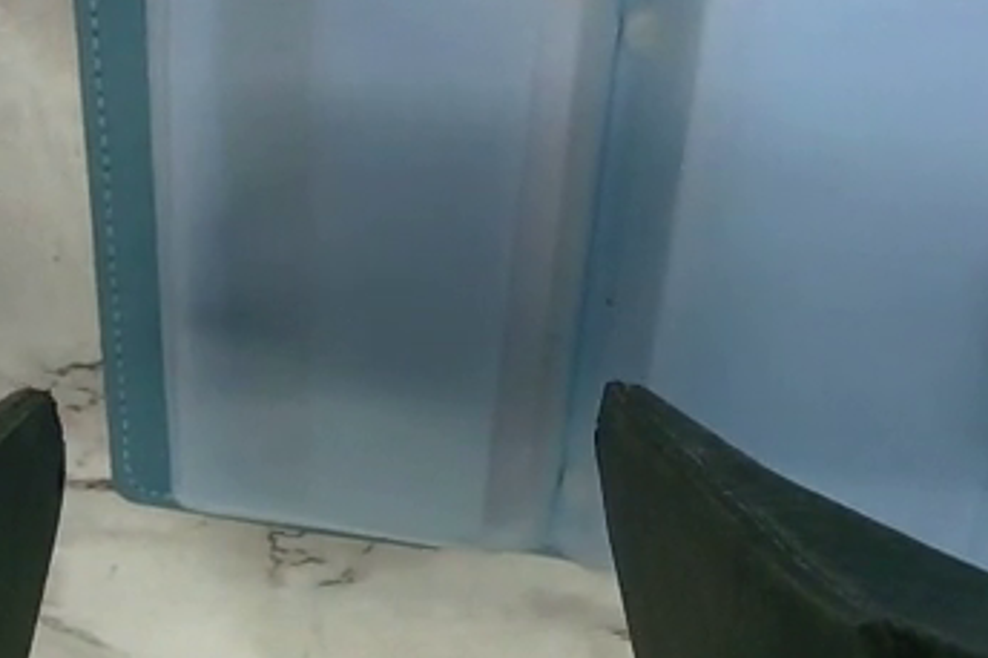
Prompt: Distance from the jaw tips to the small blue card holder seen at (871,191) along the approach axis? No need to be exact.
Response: 21 millimeters.

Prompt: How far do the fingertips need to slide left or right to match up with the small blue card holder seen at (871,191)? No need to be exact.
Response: Right 71 millimeters.

